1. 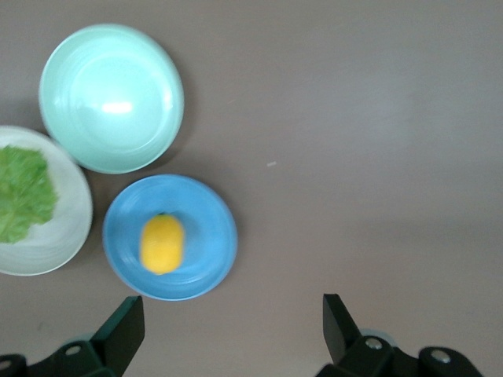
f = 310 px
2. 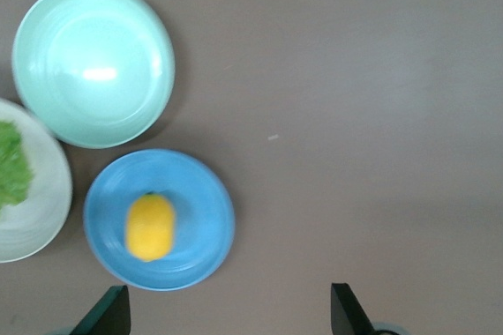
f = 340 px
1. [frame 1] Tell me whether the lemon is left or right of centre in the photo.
left
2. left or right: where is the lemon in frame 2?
left
